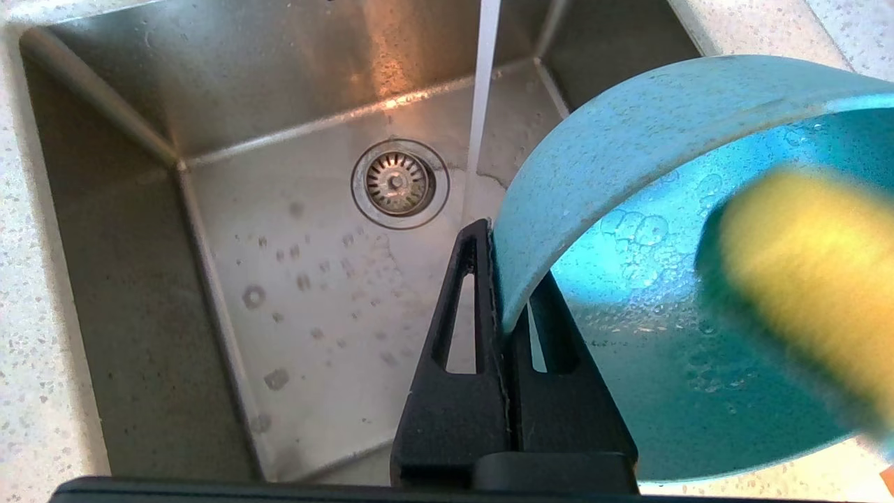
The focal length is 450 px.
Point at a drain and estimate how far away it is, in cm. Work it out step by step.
Pixel: (399, 179)
Endpoints: (352, 184), (448, 184)
Size in pixels = 448 − 352 = 96 px
Physical size ≈ 11.5 cm
Depth = focal length × physical size / size in pixels = 450 × 11.5 / 96 = 53.9 cm
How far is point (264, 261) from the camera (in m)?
0.504
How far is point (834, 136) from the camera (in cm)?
13.0
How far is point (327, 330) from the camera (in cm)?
49.4
